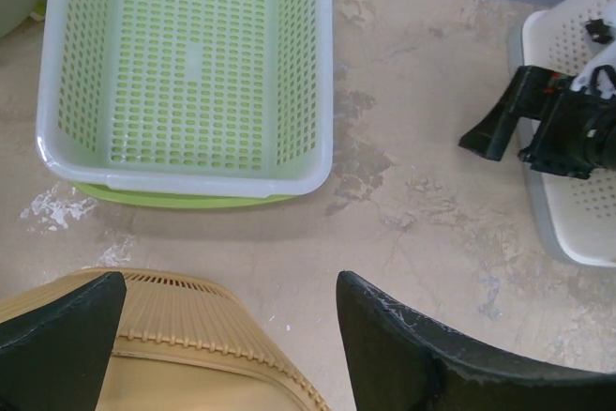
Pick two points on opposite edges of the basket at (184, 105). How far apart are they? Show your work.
Real span: about 26.7 cm
Edge pixels: (39, 90), (332, 90)
Apparent span = 332 - 39 = 293 px
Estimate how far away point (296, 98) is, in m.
0.445
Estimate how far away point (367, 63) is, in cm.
53.7
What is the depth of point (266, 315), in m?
0.459
